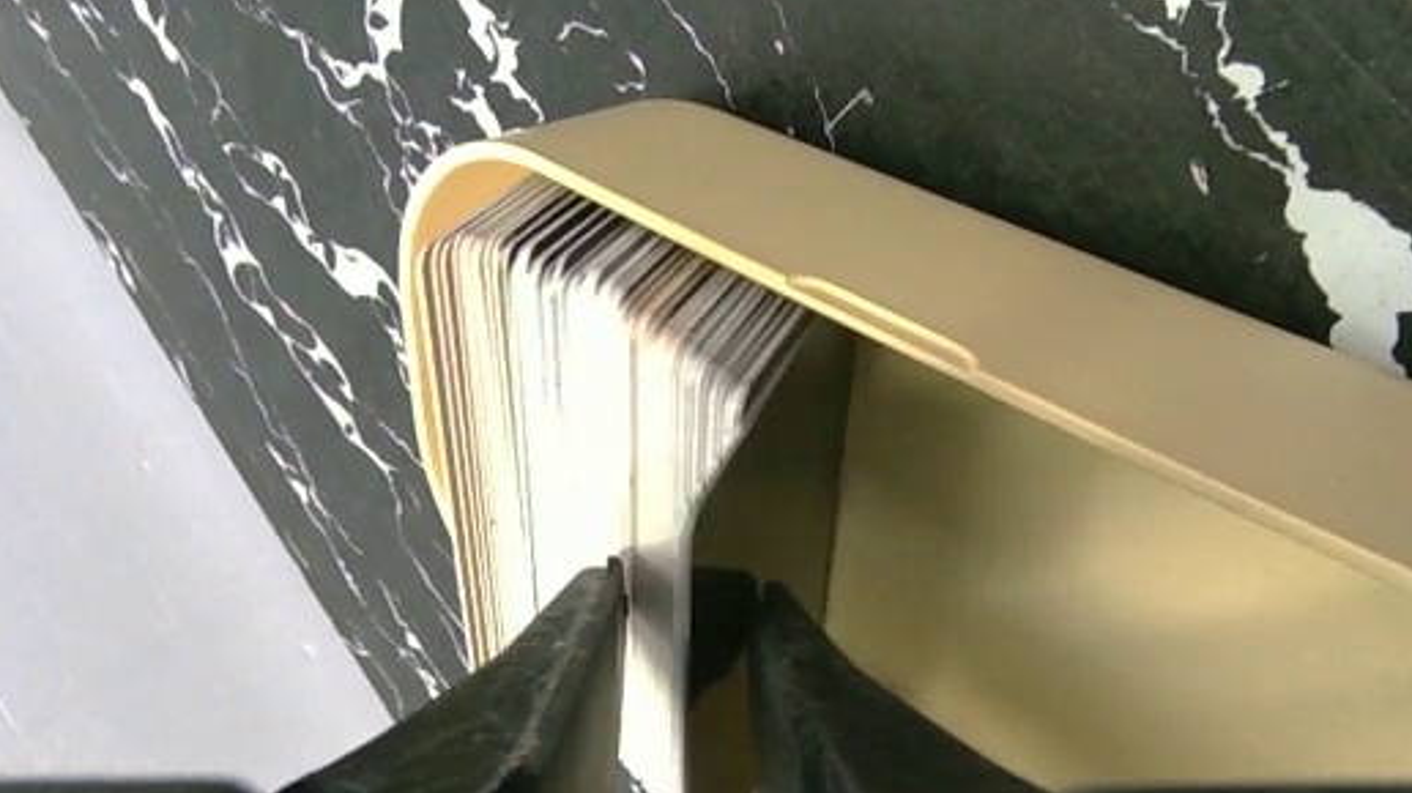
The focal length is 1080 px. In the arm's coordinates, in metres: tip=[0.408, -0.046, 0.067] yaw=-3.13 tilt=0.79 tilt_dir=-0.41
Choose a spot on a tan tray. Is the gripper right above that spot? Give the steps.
Tan tray: pixel (1145, 537)
Spot straight below the gripper: (683, 592)
Gap right in the picture ≈ 0.043 m
Gap up in the picture ≈ 0.005 m
Picture right, in the arm's axes = (cos(yaw), sin(yaw)) = (cos(-3.13), sin(-3.13)) = (-1.000, -0.012)
Picture up, in the arm's axes = (-sin(yaw), cos(yaw)) = (0.012, -1.000)
Move = gap right · picture right + gap up · picture up = 0.043 · (-1.000, -0.012) + 0.005 · (0.012, -1.000) = (-0.043, -0.006) m
Target = tip + move = (0.408, -0.046) + (-0.043, -0.006) = (0.365, -0.052) m
Length of the move = √((-0.043)² + (-0.006)²) = 0.043 m
Lined up (within 0.02 m)? 0.043 ≥ 0.02, so no
